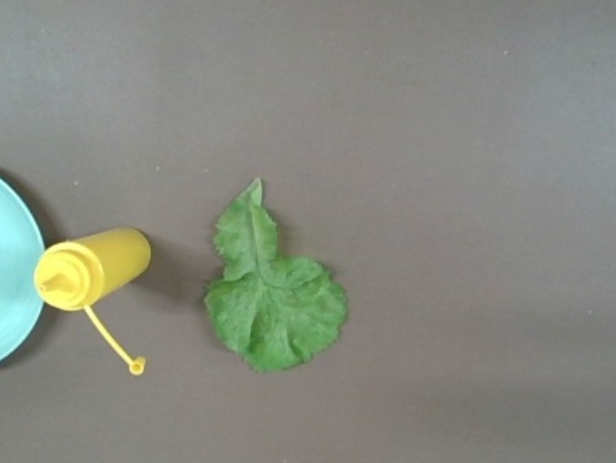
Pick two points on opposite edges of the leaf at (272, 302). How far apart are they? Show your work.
Actual size ≈ 14.2 cm
Opposite edges: (217, 230), (312, 354)
Size in pixels = √((312 − 217)² + (354 − 230)²) = 156 px
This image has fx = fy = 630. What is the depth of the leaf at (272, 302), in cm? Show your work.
Depth = focal length × actual size ÷ size in pixels = 630 × 14.2 ÷ 156 = 57.3 cm
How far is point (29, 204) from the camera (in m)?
0.56
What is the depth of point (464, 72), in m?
0.53
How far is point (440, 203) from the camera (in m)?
0.55
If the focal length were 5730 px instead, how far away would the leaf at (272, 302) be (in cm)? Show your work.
Depth = focal length × actual size ÷ size in pixels = 5730 × 14.2 ÷ 156 = 521.6 cm
